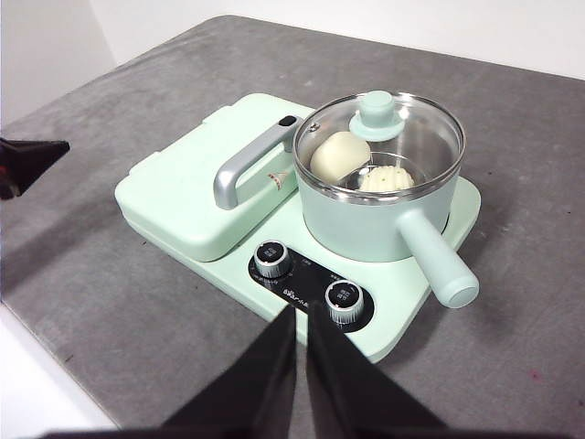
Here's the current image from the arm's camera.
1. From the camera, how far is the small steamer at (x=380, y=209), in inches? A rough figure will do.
14
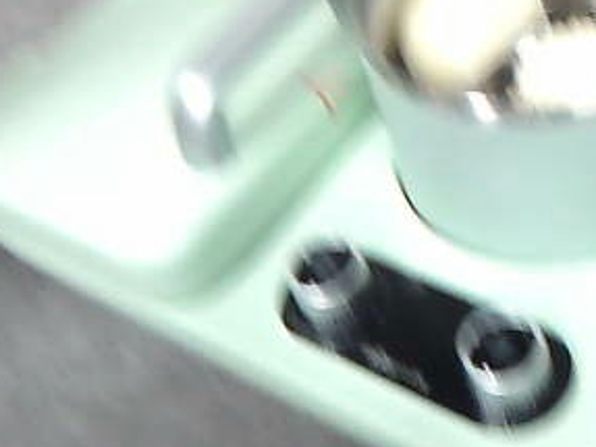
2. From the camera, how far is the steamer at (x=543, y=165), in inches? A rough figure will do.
13
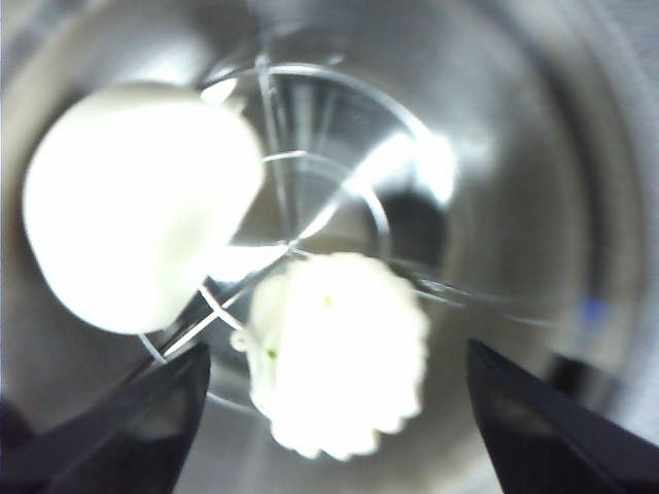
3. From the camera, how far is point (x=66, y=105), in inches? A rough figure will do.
5
